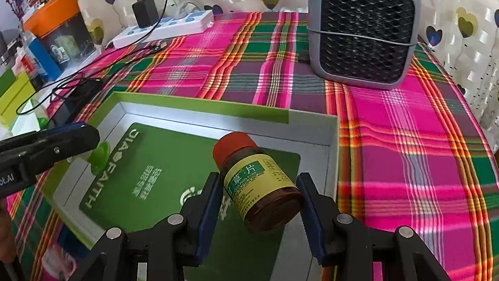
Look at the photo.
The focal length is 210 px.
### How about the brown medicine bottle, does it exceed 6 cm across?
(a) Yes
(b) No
b

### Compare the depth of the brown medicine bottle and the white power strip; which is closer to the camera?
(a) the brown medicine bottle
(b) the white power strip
a

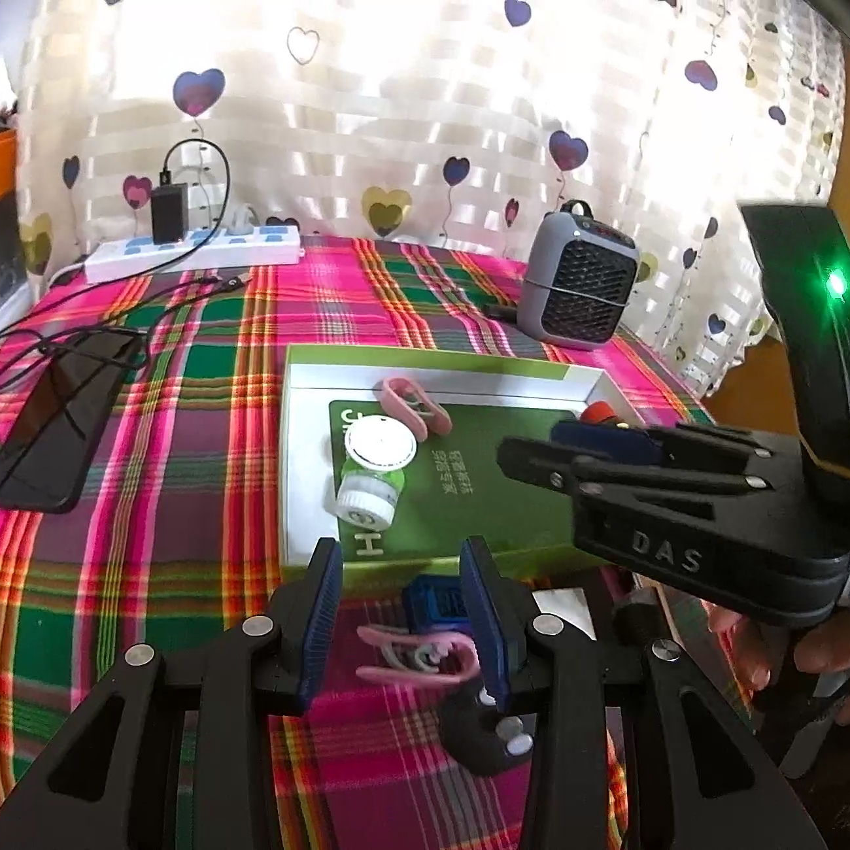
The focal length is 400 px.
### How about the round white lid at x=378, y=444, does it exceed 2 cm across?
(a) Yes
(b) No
a

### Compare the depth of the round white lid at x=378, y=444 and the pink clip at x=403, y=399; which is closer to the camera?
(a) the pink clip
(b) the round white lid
b

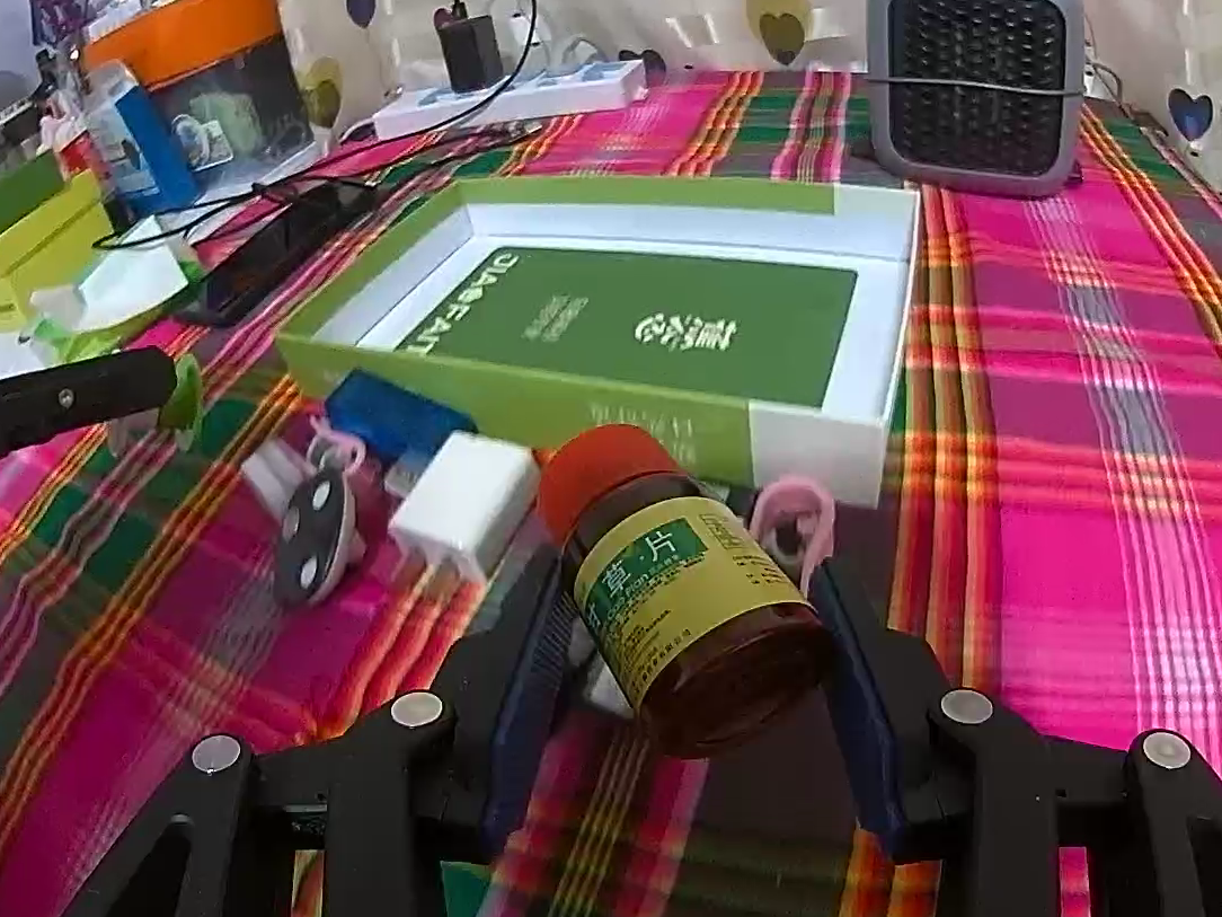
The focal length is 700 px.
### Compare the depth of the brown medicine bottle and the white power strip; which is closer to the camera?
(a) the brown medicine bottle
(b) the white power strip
a

